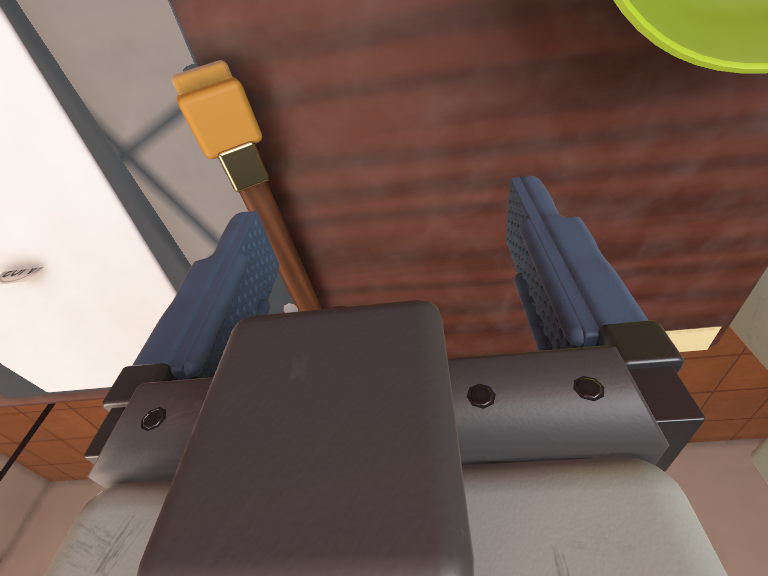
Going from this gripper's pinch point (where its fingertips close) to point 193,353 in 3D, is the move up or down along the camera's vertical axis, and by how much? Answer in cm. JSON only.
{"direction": "down", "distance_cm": 4.2}

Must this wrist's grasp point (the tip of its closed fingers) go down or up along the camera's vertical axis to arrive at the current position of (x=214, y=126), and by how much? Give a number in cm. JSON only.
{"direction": "up", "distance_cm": 10.7}

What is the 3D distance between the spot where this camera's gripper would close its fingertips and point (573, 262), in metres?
0.075

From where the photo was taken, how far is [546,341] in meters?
0.114

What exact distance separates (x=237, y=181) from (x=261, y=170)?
0.023 m

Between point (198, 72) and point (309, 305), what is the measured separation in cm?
26.4

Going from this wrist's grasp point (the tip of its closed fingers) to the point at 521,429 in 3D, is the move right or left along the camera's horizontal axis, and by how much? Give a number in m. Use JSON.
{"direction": "right", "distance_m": 0.022}

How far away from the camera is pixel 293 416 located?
45mm

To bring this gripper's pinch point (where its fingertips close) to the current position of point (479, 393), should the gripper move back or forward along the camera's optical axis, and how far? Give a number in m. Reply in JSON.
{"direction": "back", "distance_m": 0.088}

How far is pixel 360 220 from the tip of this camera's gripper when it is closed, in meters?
0.275

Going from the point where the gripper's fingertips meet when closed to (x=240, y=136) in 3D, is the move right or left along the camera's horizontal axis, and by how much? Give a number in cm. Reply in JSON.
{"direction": "left", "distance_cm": 12.2}

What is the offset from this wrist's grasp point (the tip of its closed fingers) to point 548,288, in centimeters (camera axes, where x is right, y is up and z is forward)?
(4.2, -2.5, -5.5)

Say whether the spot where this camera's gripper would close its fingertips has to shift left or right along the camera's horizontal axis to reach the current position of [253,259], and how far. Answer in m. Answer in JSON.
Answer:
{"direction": "left", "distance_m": 0.048}

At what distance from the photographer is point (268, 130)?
36.2 cm

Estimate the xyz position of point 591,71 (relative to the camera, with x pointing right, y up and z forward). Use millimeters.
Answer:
(173, 180, 327)

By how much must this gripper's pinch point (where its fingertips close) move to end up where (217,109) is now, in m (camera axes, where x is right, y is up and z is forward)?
(-0.134, 0.119, 0.160)

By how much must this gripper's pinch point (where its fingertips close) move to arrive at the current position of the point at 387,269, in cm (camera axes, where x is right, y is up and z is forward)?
(0.4, -0.3, 31.6)

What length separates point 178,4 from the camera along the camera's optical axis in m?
0.298

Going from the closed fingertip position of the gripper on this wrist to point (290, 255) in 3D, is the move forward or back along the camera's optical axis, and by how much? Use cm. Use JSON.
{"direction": "forward", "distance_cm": 27.5}
